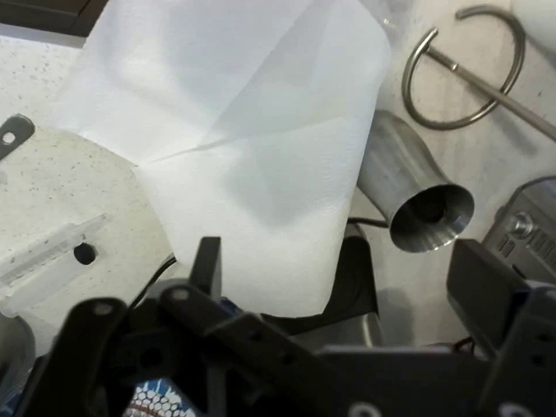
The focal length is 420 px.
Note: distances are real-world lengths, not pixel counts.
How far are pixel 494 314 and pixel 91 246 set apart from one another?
49.3cm

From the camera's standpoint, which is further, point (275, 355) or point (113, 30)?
point (113, 30)

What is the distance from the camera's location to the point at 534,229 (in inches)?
22.62

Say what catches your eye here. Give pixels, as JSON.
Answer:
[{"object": "paper towel", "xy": [253, 191]}]

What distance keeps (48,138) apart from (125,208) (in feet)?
0.375

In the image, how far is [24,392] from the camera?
0.570m

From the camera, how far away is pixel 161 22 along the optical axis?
40.2 centimetres

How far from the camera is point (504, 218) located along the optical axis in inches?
24.68

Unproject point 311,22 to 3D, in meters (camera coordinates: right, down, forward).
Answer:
(0.033, -0.187, 0.430)

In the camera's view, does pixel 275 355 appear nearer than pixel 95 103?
Yes

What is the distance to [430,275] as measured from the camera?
69.6cm

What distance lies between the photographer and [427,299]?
0.732 meters

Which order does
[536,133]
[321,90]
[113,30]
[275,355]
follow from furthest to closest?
[536,133] > [321,90] > [113,30] > [275,355]

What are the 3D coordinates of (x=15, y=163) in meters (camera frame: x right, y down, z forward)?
(-0.282, -0.048, 0.443)

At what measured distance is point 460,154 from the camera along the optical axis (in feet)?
1.860

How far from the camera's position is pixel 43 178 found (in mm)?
459

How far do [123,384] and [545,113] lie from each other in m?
0.603

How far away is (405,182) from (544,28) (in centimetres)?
21.7
